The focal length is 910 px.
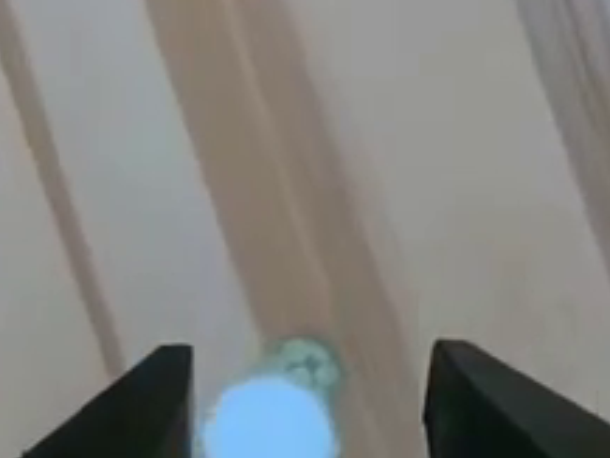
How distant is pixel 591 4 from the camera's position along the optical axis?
0.745 ft

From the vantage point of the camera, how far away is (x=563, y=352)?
0.236 m

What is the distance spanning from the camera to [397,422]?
0.242 m

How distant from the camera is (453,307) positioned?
23.8cm

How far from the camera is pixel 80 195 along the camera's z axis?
9.68 inches

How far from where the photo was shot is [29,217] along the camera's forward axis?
0.248 m

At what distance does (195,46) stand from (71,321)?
0.083 meters

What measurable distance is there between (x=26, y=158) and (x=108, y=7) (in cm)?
4.7

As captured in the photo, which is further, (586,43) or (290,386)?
(586,43)

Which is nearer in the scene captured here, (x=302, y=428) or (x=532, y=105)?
(x=302, y=428)

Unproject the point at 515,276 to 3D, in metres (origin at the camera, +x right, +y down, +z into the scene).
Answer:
(0.053, 0.012, 0.235)

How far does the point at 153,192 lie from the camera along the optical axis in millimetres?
244

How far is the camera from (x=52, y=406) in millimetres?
253

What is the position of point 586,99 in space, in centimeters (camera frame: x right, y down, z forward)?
(6.8, -3.2, 22.9)

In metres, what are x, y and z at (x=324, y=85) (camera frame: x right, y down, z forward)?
(0.005, -0.037, 0.236)

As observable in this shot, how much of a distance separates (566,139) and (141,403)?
170 millimetres

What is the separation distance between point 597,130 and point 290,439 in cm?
11.0

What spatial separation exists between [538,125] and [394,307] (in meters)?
0.058

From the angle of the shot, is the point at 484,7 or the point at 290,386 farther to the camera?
the point at 484,7

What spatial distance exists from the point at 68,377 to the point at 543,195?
0.137 m

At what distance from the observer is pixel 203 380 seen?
0.247m
